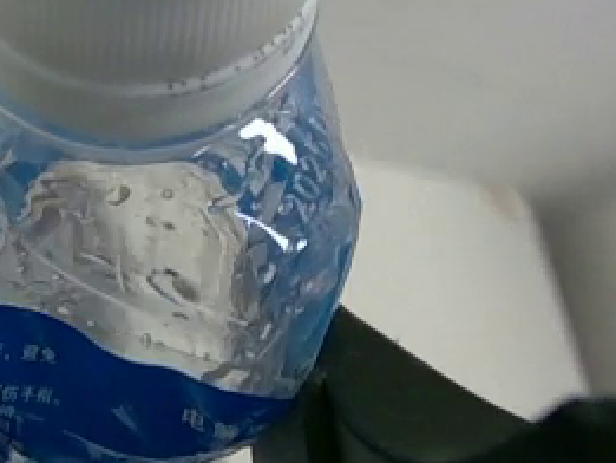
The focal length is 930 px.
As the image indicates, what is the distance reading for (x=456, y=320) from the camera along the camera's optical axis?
897mm

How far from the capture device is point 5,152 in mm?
74

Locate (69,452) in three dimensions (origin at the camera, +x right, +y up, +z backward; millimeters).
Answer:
(-23, -21, -88)

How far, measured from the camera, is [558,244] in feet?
3.41

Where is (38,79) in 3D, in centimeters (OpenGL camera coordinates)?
(-2.0, 1.1, -6.7)

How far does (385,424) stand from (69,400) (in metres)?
0.03

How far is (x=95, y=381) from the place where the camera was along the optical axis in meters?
0.08

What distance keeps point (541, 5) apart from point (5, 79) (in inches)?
28.67

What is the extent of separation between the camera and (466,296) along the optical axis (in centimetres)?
92.3

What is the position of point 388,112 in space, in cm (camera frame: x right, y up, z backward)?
(7.0, 10.8, -85.0)

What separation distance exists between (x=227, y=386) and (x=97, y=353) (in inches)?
0.47

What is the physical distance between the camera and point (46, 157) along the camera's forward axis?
7.3 centimetres

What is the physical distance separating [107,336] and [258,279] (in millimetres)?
14

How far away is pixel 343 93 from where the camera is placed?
0.81 m

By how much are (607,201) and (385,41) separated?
1.185 feet

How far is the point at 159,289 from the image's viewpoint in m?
0.08

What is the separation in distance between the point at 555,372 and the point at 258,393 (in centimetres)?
91.0

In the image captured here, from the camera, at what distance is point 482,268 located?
957 millimetres
